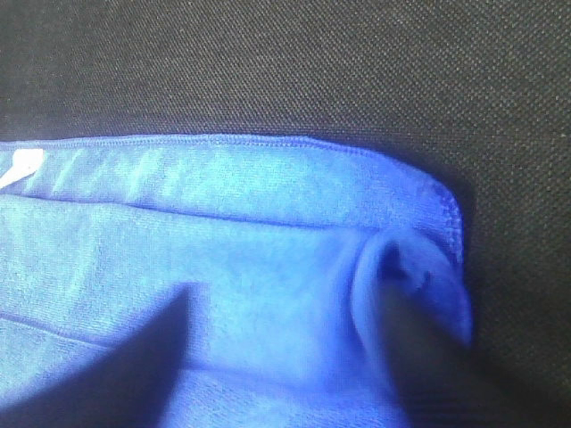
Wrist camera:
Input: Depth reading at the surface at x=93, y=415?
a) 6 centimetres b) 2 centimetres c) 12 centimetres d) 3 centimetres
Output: a
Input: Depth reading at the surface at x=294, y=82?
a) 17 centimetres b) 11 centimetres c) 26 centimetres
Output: a
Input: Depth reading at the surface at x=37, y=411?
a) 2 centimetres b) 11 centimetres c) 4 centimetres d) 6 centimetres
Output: d
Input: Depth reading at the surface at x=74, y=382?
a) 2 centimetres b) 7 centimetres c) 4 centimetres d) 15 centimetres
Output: b
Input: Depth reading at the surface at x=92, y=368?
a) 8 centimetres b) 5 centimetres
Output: a
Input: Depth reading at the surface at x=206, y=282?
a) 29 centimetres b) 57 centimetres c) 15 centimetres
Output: c
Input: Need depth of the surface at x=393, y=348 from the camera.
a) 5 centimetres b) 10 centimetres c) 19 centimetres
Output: b
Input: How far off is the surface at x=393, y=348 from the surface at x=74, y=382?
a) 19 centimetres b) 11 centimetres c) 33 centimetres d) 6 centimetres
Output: d
